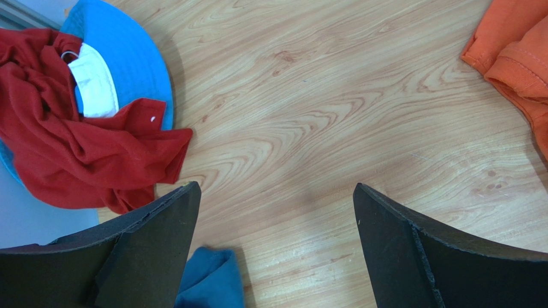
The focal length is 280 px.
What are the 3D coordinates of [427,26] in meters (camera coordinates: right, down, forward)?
(0.142, -0.125, 0.263)

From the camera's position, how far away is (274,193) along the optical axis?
28.3 cm

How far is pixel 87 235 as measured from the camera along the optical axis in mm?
79

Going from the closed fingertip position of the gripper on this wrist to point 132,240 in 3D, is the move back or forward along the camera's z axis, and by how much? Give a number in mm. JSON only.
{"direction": "back", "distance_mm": 67}

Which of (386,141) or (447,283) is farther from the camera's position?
(386,141)

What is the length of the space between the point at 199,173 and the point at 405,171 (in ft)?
0.70

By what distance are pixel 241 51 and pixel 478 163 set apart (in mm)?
262

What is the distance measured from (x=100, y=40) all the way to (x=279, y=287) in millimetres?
318

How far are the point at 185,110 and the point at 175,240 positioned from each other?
24.2 cm

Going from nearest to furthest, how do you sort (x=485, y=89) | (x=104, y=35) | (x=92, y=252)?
1. (x=92, y=252)
2. (x=485, y=89)
3. (x=104, y=35)

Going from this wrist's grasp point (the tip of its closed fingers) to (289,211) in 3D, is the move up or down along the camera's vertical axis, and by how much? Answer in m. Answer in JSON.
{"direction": "down", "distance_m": 0.036}

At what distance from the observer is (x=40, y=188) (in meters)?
0.31

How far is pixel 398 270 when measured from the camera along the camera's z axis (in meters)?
0.10

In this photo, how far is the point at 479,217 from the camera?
22.8 cm

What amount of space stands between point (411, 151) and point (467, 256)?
20.8cm

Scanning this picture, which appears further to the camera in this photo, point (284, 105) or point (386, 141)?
point (284, 105)

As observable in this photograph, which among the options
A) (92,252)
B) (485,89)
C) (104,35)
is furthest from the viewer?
(104,35)

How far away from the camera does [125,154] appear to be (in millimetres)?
268

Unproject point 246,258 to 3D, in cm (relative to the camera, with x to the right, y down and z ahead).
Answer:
(-3.2, 10.3, 28.2)

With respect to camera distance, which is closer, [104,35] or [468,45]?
[468,45]

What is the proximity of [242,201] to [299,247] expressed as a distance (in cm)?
7.5

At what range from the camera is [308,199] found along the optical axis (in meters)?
0.27

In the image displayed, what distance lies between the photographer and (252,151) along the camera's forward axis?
0.30 m

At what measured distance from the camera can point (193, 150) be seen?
0.32m

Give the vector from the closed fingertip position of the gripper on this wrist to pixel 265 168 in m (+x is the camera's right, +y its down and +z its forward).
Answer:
(-0.012, -0.007, 0.141)

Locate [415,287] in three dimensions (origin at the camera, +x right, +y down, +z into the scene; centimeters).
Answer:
(4.2, 3.9, 8.3)

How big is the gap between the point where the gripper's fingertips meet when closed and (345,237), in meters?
0.14
